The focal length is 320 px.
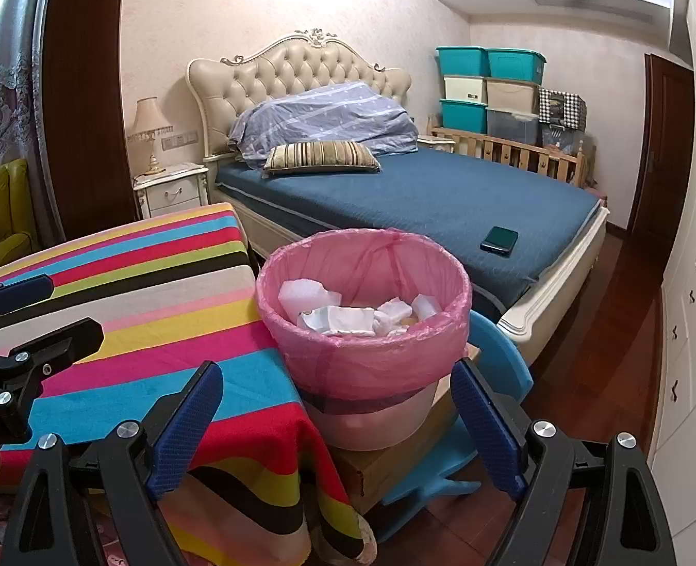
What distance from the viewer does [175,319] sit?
12.05 inches

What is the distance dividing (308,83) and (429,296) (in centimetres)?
228.3

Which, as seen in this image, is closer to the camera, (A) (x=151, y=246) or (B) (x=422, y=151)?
(A) (x=151, y=246)

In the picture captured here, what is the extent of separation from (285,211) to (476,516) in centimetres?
129.4

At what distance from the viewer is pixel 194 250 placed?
17.77 inches

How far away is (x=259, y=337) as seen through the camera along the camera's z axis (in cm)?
28.9

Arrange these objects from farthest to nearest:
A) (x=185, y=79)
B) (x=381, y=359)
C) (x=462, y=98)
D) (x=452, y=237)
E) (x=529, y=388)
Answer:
1. (x=462, y=98)
2. (x=185, y=79)
3. (x=452, y=237)
4. (x=529, y=388)
5. (x=381, y=359)

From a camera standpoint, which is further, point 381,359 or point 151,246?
point 151,246

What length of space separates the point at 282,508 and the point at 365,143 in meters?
1.977

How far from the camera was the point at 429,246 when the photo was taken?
0.395 metres

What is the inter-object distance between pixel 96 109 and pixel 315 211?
850mm

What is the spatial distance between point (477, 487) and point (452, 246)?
0.640m

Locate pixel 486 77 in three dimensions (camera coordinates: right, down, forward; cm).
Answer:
(142.2, -206.3, 250.2)

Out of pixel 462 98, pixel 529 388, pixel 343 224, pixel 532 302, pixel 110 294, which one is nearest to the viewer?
pixel 110 294

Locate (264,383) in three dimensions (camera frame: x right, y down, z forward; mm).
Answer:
(-67, 81, 243)

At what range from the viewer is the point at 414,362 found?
252mm

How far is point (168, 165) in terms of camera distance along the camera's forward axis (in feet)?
5.853

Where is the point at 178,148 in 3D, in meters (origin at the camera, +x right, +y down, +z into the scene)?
(-1.132, -0.902, 1.783)

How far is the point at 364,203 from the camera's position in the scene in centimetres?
103.7

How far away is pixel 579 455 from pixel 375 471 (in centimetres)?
36.3

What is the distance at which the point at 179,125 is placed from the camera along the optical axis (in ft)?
5.622

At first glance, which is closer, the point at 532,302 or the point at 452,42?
the point at 532,302

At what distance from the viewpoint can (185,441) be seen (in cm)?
8.4
